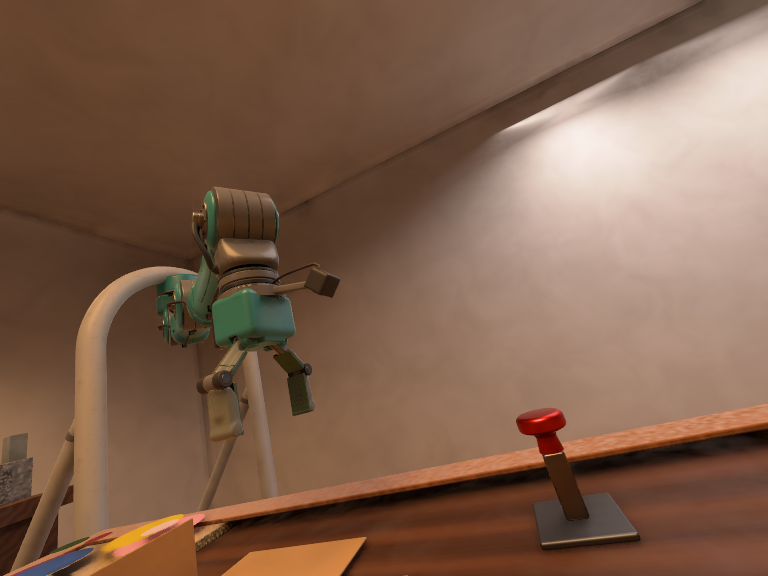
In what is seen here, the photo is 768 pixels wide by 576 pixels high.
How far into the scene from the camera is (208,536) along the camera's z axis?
39.7 cm

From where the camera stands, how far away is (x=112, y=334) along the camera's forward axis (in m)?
2.88

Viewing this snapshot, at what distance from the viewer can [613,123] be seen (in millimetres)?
2476

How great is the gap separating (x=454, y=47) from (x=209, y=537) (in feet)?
9.34

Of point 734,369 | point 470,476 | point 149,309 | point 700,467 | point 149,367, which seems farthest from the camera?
point 149,309

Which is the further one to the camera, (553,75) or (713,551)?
(553,75)

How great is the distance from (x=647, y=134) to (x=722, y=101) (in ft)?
1.59

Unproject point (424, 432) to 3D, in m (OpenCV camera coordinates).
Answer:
(0.337, 1.202, 2.564)

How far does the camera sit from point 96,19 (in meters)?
1.57

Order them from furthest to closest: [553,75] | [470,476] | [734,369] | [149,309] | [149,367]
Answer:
[149,309] > [149,367] > [553,75] > [734,369] > [470,476]

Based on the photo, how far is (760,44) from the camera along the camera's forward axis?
2.23 m

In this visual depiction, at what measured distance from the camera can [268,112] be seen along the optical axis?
7.583 feet

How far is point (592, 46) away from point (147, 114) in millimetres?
3442

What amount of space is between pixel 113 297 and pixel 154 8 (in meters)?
1.71

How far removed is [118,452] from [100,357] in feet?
8.91

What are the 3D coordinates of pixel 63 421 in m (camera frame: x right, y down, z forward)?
(-2.466, 1.027, 2.373)

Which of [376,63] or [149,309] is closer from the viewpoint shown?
[376,63]

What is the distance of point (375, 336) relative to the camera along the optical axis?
9.404 feet

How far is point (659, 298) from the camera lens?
2.17 metres

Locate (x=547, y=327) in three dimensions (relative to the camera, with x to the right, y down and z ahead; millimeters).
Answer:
(1264, 305, 2384)

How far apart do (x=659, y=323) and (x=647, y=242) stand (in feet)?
1.94

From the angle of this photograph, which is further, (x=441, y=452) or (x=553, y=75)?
(x=553, y=75)

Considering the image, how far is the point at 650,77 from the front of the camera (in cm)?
244.1
